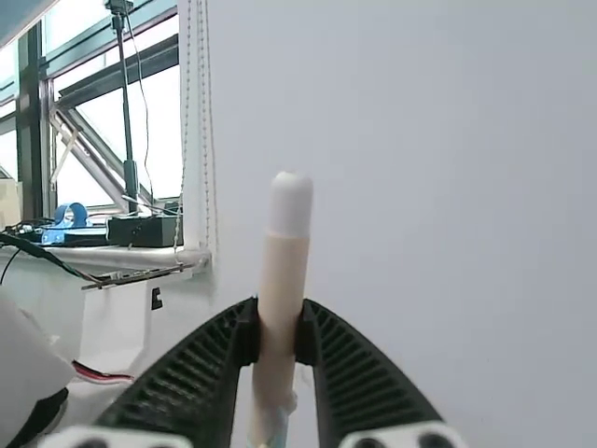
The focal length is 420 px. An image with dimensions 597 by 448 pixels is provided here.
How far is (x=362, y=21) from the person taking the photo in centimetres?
46.6

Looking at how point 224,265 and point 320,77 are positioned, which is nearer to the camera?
point 320,77

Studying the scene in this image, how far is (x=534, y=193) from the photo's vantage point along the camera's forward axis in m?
0.371

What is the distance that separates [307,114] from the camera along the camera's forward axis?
1.674ft

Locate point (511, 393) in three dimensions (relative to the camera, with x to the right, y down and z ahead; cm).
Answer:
(18.4, 15.2, 38.1)

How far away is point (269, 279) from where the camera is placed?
0.402ft

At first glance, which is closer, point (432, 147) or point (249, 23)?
point (432, 147)

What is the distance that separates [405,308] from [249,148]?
0.291 meters

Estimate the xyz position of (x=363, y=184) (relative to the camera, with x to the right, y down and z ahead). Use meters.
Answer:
(0.063, -0.045, 0.469)

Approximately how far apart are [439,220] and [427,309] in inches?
3.58

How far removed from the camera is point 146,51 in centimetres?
95.8

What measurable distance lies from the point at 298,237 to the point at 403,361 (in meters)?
0.370

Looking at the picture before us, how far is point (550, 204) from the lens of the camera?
363mm

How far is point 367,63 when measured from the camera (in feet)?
1.516

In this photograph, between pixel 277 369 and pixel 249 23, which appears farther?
pixel 249 23

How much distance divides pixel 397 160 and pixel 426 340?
188mm

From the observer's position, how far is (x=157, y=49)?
0.936 meters
